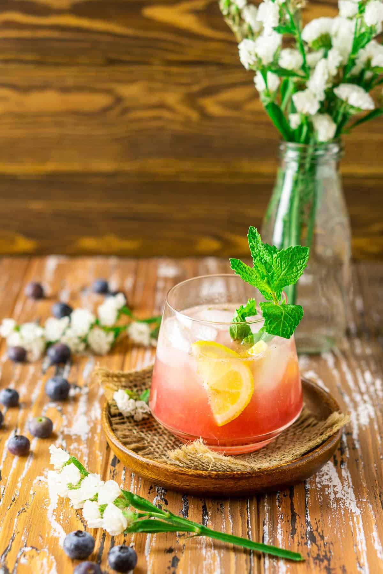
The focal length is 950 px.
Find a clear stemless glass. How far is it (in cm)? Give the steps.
Location: (221, 371)
Edges: (183, 281), (254, 450)
Span in pixels = sqrt((254 - 183)**2 + (450 - 281)**2) = 183 px
True span ~ 11.3 cm
Distance from the camera = focal length * true span / span in pixels = 950 * 11.3 / 183 = 58.7 cm
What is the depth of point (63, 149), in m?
0.961
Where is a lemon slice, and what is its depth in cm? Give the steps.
Location: (223, 379)
Edges: (209, 341), (237, 416)
Span in pixels = sqrt((237 - 209)**2 + (416 - 341)**2) = 80 px
True span ~ 4.8 cm
Distance from the camera = focal length * true span / span in pixels = 950 * 4.8 / 80 = 57.0 cm
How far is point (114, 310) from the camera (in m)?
0.811
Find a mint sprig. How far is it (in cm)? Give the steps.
Location: (271, 285)
Edges: (254, 228), (273, 334)
Span in pixels = sqrt((273 - 254)**2 + (334 - 228)**2) = 108 px
True span ~ 6.7 cm
Distance from the camera = focal length * true span / span in pixels = 950 * 6.7 / 108 = 58.9 cm
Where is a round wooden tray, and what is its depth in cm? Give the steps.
Location: (236, 477)
Edges: (125, 465), (337, 443)
Span in pixels = sqrt((337 - 125)**2 + (465 - 443)**2) = 213 px
True span ~ 12.9 cm
Distance from the camera = focal length * true span / span in pixels = 950 * 12.9 / 213 = 57.5 cm
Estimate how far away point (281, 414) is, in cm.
59.3
